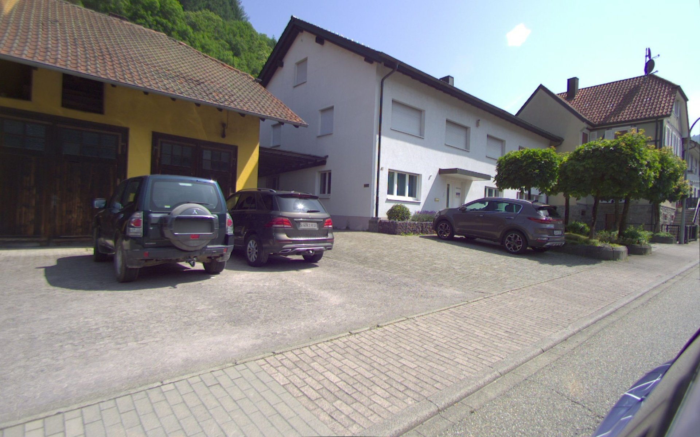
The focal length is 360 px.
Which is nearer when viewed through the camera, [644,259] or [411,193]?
[644,259]

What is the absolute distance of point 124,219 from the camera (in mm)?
6052

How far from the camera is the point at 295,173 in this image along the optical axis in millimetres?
18846

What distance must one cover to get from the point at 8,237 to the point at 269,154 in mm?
8951

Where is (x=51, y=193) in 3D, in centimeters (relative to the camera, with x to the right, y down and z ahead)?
(-796, -56, 982)

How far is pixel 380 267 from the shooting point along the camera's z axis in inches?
347

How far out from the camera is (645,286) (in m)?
7.79

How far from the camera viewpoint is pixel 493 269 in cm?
848

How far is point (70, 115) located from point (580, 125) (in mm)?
28146

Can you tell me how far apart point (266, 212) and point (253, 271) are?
1.34 metres

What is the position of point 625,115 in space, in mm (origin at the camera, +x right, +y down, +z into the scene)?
(18767, -6355, 24259)

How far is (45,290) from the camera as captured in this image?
550cm

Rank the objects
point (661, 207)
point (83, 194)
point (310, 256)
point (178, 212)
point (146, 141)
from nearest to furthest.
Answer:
point (178, 212) → point (310, 256) → point (83, 194) → point (146, 141) → point (661, 207)

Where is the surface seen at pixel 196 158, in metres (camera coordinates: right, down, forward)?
(-5.07, -1.83, 12.30)

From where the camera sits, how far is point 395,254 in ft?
32.7

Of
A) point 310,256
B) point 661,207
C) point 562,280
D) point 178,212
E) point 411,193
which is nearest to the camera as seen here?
point 178,212

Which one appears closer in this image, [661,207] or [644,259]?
[644,259]

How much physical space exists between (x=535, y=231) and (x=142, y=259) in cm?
1008

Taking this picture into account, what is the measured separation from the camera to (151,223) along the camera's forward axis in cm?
594

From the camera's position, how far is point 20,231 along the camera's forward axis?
31.1ft

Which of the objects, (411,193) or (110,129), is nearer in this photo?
(110,129)

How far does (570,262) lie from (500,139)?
1322cm

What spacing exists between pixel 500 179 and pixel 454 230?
302 cm
